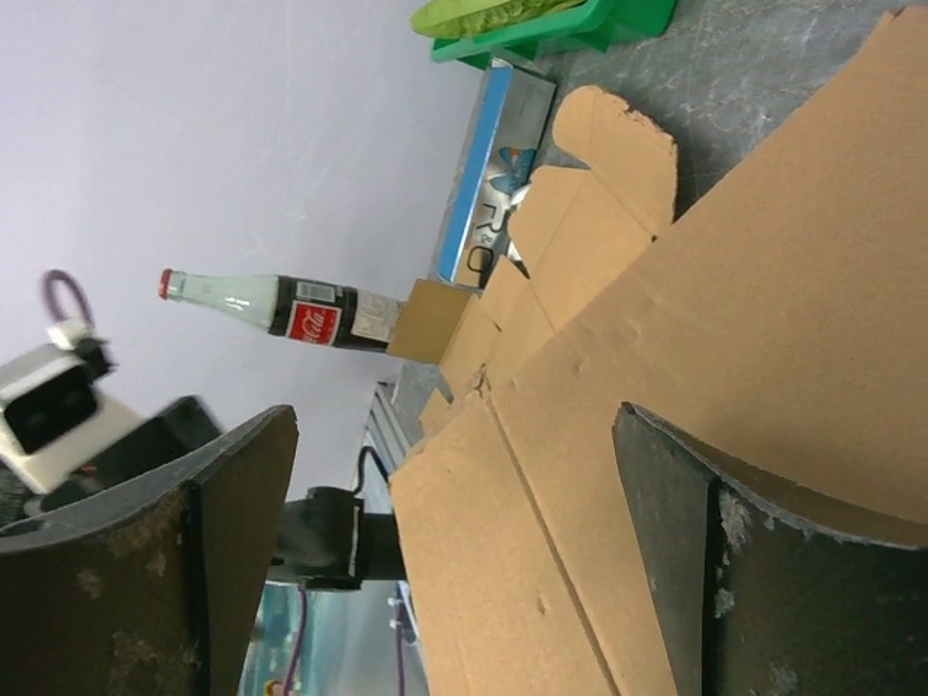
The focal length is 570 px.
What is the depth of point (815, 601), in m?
0.067
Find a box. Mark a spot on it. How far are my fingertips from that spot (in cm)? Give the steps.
Where the fingertips would meet: pixel (452, 418), depth ≈ 14.9 cm
Box: pixel (514, 102), depth ≈ 46.7 cm
Forward = object depth - fingertip depth = 46.7 - 14.9 = 31.8 cm
Right of the fingertips ≈ 4.6 cm
Down from the fingertips ≈ -22.2 cm
Total distance = √(forward² + right² + down²) = √(31.8² + 4.6² + (-22.2)²) = 39.1 cm
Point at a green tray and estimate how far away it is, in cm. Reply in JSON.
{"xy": [595, 25], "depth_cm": 34.5}
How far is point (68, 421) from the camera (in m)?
0.286
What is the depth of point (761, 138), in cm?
28.0
